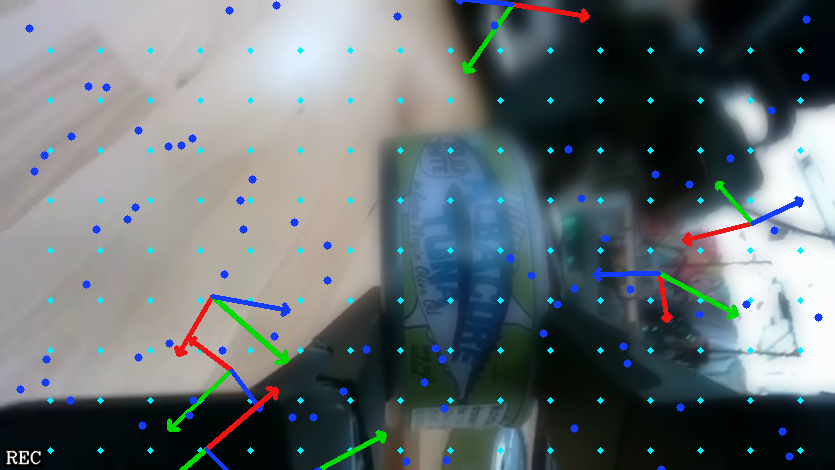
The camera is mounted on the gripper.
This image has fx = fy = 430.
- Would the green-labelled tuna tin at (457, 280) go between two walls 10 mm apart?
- No.
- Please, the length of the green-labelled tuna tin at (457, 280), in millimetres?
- ~67 mm.
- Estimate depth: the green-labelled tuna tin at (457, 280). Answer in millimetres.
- ~86 mm.
